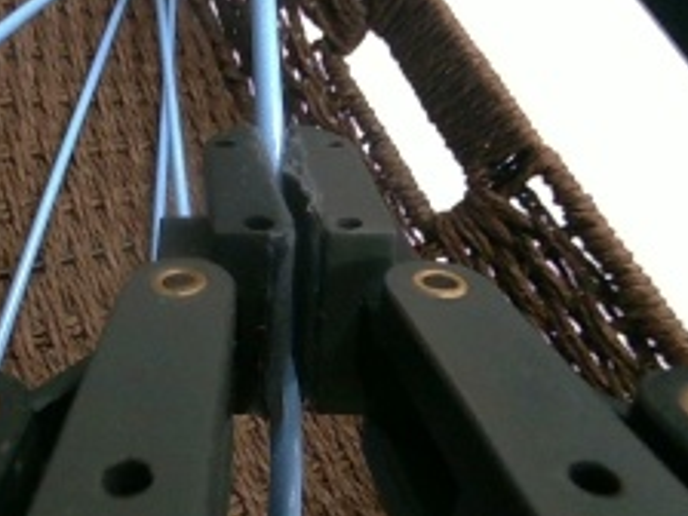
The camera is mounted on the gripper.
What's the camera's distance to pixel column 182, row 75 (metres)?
0.307m

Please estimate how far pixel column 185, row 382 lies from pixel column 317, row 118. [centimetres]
23.4cm

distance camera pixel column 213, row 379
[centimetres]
6.3cm

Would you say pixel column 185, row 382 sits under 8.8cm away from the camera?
yep

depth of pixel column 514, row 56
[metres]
0.511m

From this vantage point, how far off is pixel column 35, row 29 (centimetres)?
26.9cm

